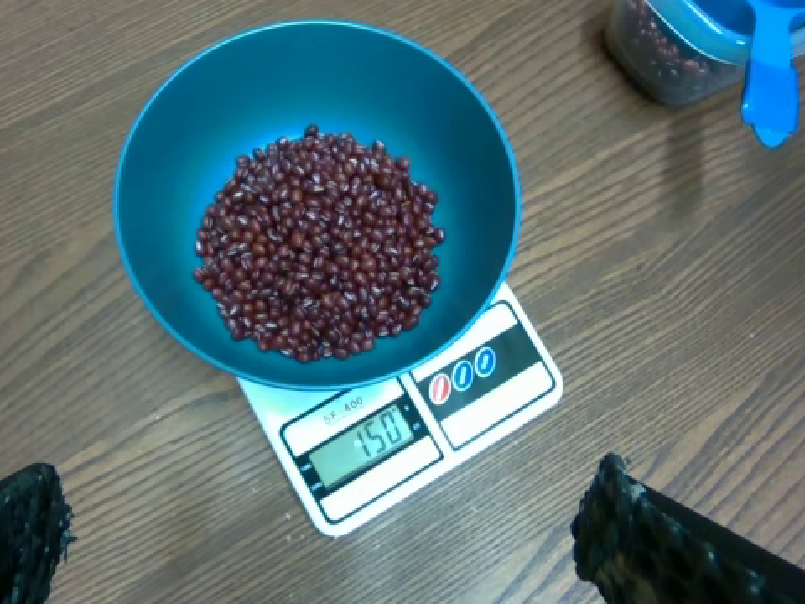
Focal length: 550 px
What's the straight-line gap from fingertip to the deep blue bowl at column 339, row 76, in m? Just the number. 0.230
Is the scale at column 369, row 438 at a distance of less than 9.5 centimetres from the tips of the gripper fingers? no
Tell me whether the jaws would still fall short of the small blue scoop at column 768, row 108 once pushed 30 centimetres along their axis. no
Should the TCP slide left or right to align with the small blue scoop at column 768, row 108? right
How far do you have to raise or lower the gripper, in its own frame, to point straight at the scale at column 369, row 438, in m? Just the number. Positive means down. 0.113
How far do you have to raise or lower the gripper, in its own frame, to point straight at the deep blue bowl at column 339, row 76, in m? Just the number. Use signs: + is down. -0.055
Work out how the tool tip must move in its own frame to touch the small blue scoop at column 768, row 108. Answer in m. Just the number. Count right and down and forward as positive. [0.217, -0.042, 0.212]
